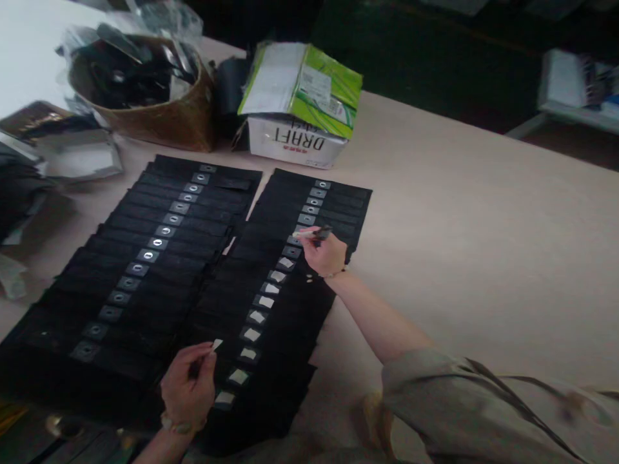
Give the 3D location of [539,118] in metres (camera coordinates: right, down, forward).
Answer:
(1.312, -0.873, 1.329)

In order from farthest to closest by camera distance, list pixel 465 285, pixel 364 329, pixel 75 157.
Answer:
pixel 465 285 > pixel 75 157 > pixel 364 329

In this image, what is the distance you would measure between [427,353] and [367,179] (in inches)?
19.46

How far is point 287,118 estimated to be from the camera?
395 millimetres

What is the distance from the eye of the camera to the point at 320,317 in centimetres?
43.9

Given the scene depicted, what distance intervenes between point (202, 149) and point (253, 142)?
0.145m

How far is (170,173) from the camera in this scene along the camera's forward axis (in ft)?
1.531

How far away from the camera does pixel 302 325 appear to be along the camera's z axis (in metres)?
0.425

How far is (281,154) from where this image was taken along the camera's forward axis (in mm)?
501

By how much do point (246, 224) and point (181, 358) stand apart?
33.2 cm

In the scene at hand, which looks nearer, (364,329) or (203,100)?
(364,329)

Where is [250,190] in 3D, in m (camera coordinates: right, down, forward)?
(-0.147, -0.138, 0.495)

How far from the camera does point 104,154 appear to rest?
403 millimetres

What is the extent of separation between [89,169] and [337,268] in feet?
1.923

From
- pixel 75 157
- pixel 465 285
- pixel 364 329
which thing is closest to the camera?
pixel 364 329

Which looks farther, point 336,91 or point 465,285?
point 465,285

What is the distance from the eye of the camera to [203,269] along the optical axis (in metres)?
0.416

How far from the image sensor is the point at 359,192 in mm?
557

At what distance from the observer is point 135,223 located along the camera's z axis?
0.415 meters

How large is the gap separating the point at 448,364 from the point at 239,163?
62.6 cm

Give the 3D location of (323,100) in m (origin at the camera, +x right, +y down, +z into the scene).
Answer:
(0.027, -0.367, 0.433)

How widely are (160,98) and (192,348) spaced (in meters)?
0.619

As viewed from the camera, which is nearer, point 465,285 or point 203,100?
point 203,100
